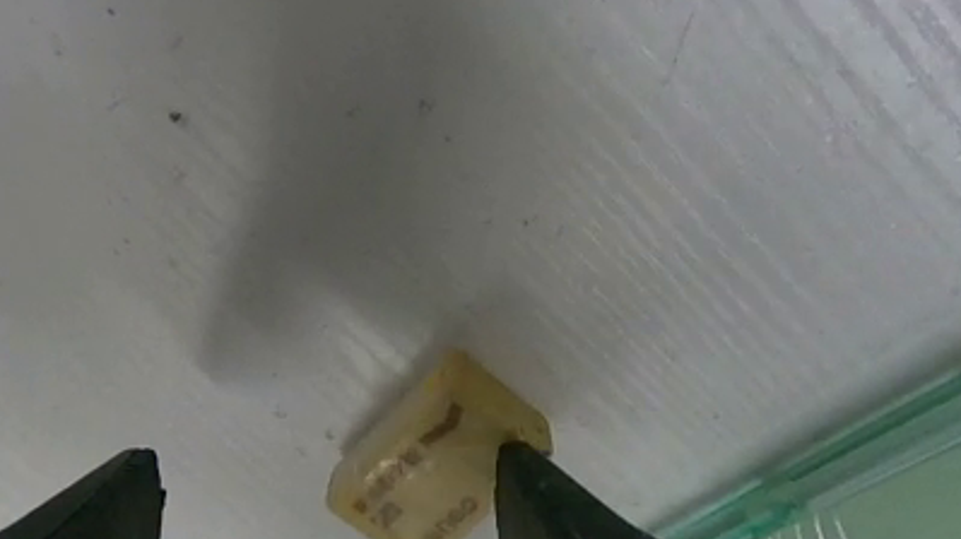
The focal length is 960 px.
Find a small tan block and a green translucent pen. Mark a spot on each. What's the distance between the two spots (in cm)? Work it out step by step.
Small tan block: pixel (434, 460), depth ≈ 15.4 cm
Green translucent pen: pixel (899, 480), depth ≈ 14.1 cm
Gap across the image ≈ 6.9 cm
Depth gap = 15.4 − 14.1 = 1.3 cm
Total distance = √(gap across the image² + depth gap²) = √(6.9² + 1.3²) = 7.0 cm
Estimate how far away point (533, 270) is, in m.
0.15
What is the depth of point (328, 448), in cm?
17.1
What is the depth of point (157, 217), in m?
0.15
